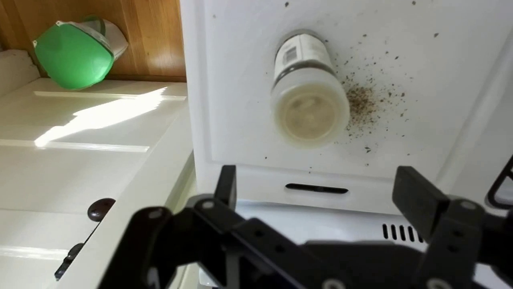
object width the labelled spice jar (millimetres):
39
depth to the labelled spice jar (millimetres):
159
